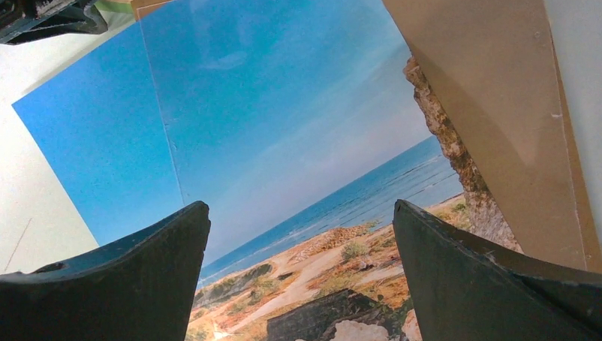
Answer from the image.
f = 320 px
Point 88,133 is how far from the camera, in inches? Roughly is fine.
10
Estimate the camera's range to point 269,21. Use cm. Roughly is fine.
25
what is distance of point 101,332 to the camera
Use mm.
70
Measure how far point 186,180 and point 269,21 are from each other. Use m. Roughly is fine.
0.14
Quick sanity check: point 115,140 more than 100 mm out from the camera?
yes
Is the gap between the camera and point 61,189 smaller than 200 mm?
no
